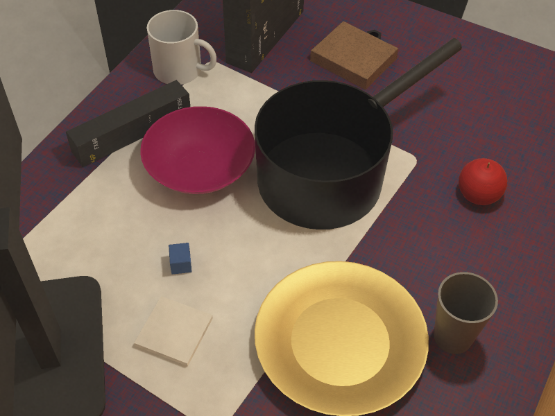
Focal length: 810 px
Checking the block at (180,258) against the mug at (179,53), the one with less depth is the block.
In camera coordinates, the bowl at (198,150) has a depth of 1.29 m.
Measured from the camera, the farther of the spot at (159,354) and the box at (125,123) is the box at (125,123).
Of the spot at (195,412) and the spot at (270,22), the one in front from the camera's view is the spot at (195,412).
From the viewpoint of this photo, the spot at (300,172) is 1.27 m away.
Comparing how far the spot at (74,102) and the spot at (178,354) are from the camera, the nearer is the spot at (178,354).
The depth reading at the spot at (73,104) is 2.63 m.
